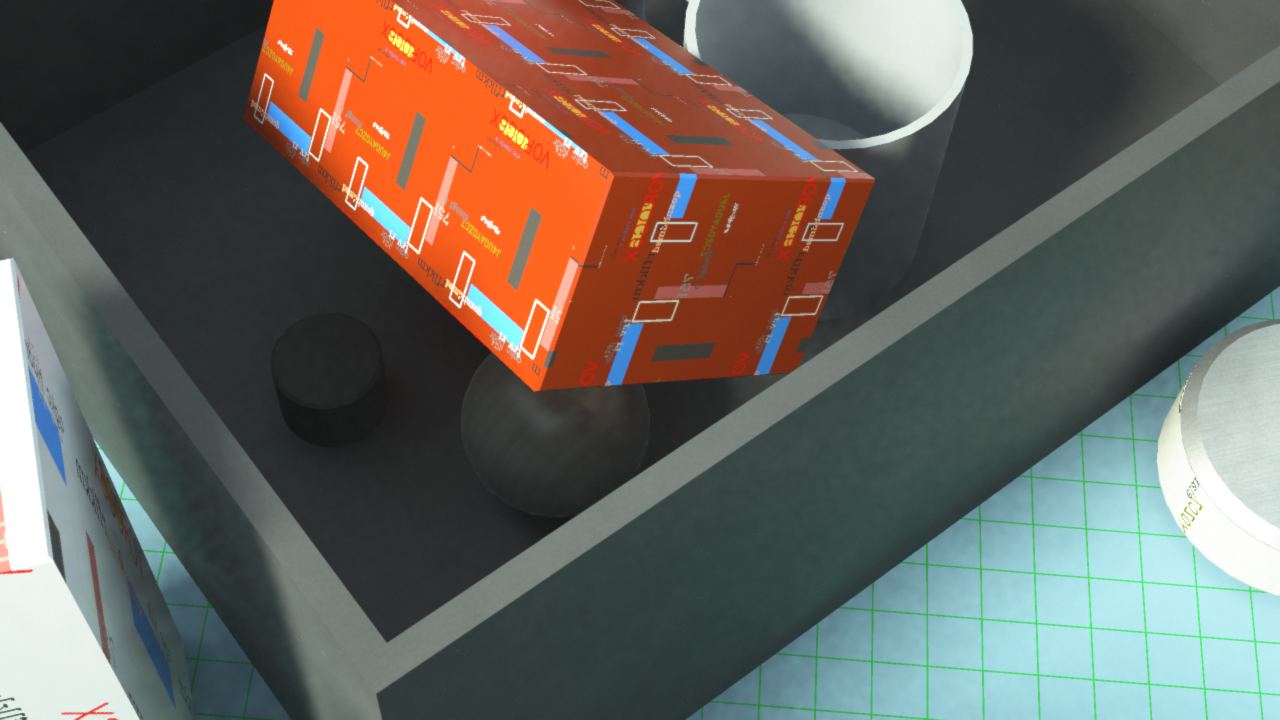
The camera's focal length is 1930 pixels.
What distance separates point <98, 182> from the camera? Roughly is fine.
Roughly 0.65 meters.
Estimate depth: the box at pixel <564, 182>. Roughly is fine.
Roughly 0.47 meters.
is the ball at pixel <552, 440> behind point <495, 618> depth-wise
True or false?
True.
